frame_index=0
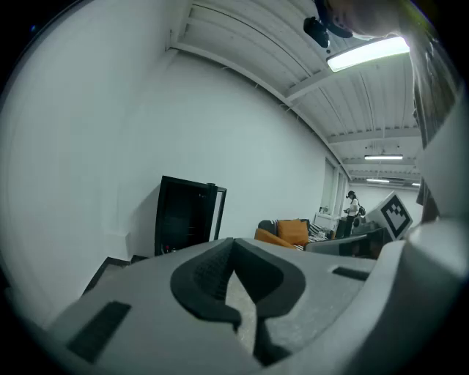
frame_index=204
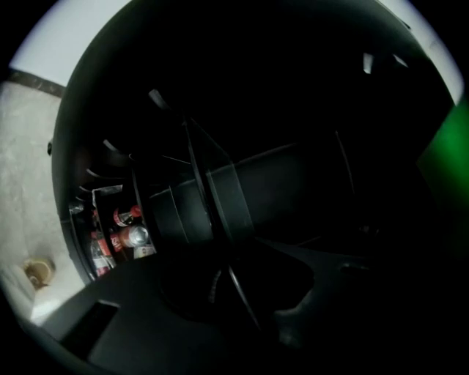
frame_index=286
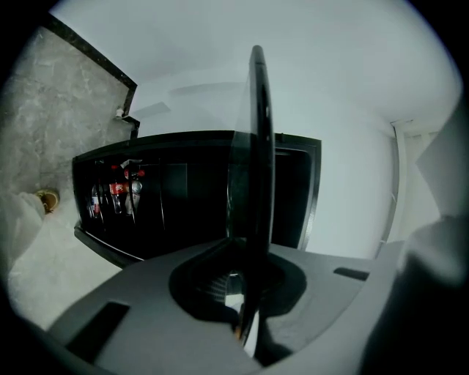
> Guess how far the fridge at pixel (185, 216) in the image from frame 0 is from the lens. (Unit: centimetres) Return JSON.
{"answer_cm": 101}
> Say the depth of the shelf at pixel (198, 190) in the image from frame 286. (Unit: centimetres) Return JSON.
{"answer_cm": 52}
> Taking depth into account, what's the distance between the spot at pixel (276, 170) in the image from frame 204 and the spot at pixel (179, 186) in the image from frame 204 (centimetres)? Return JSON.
{"answer_cm": 28}
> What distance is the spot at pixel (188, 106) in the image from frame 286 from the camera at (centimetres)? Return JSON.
{"answer_cm": 57}
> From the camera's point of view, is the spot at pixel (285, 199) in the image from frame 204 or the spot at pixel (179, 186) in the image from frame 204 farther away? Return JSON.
{"answer": "spot at pixel (179, 186) in the image from frame 204"}
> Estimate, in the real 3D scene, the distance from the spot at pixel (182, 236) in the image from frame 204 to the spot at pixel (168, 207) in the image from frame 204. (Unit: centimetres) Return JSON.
{"answer_cm": 10}
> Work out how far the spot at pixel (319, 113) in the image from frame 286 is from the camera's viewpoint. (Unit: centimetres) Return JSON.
{"answer_cm": 56}
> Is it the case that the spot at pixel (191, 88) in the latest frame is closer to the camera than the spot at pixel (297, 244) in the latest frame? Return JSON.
{"answer": false}
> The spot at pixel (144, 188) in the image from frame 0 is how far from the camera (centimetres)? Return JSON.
{"answer_cm": 91}
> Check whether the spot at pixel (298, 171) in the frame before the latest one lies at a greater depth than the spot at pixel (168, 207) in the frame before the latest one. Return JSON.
{"answer": false}
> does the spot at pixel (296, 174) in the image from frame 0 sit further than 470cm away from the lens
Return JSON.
{"answer": false}
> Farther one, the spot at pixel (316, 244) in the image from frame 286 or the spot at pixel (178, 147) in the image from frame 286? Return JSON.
{"answer": "spot at pixel (316, 244) in the image from frame 286"}
